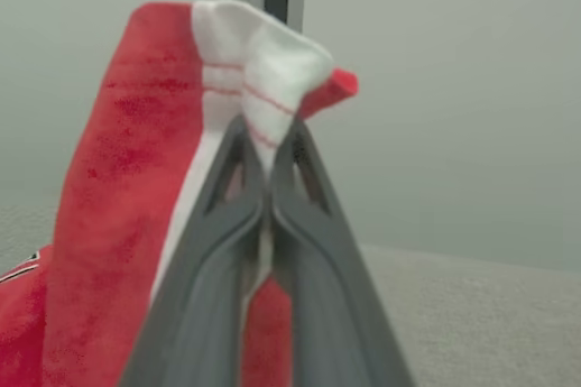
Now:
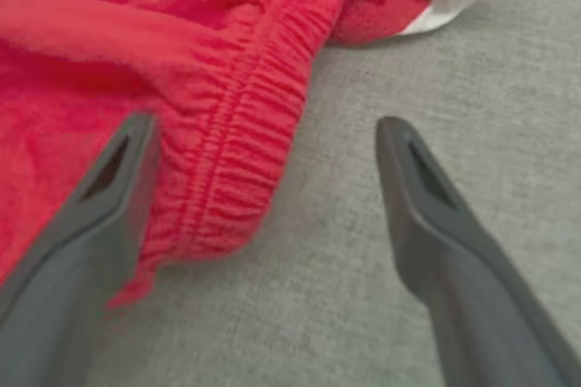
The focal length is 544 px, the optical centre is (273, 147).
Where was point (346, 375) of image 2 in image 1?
out of view
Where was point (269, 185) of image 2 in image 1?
out of view
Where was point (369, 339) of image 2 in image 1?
out of view
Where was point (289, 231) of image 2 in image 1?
out of view
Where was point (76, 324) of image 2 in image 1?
on the gripper
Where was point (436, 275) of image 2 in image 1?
on the gripper
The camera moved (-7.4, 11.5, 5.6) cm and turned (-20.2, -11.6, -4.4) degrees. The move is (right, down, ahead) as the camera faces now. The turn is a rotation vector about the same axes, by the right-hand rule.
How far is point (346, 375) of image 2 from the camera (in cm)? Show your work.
Match in image 1: out of view, so can't triangulate
Estimated depth ~ 10.9 cm
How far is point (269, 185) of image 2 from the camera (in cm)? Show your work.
Match in image 1: out of view, so can't triangulate
Estimated depth ~ 12.2 cm
